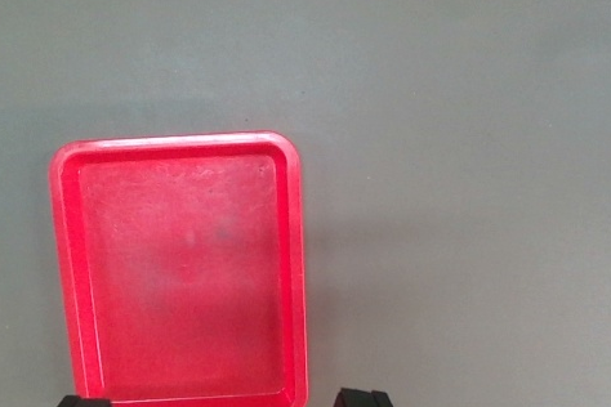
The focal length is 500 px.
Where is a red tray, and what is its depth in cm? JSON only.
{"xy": [181, 229], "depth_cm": 56.5}
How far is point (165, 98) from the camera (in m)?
0.54
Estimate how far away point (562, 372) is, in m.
0.61
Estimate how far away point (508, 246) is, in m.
0.58
